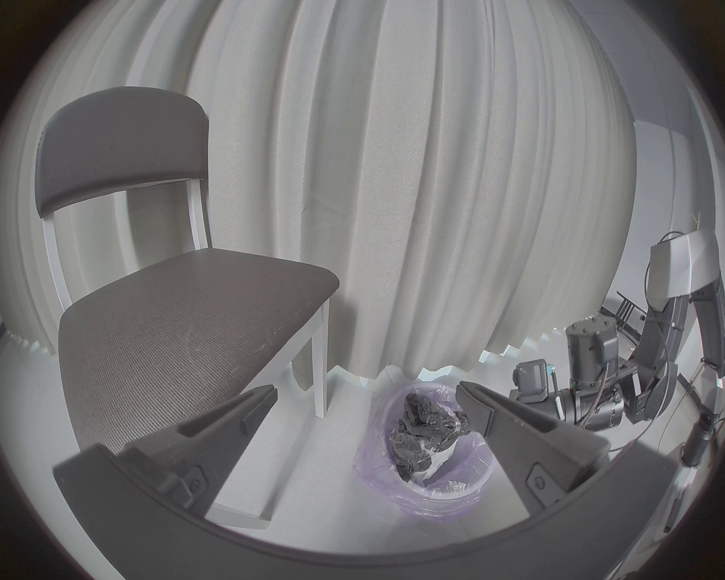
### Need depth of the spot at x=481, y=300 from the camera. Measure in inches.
23.2 in

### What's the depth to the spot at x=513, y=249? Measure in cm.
50.0 cm

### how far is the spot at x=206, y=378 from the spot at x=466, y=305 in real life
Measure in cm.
63.6 cm

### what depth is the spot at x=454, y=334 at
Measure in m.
0.619 m

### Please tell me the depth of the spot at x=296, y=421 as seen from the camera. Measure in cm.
47.7 cm

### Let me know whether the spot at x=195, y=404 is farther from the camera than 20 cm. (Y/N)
N

